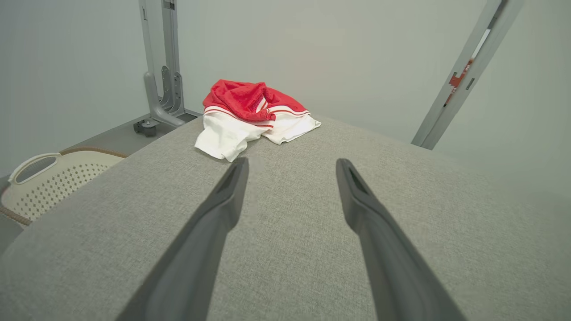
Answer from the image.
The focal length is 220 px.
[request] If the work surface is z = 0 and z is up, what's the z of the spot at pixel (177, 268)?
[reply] 14 cm
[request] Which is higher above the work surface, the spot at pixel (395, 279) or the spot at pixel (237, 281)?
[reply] The spot at pixel (395, 279)
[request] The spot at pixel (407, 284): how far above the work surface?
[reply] 15 cm
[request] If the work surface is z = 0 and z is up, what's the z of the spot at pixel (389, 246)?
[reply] 15 cm
